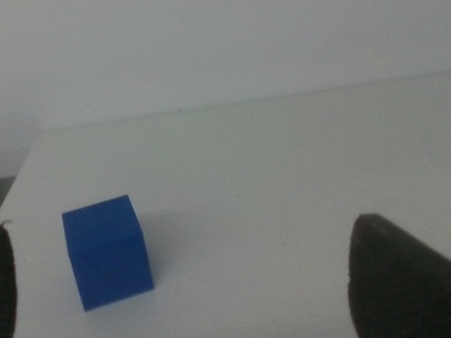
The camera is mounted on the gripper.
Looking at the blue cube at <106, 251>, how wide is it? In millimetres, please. 49
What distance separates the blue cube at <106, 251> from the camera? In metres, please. 0.359
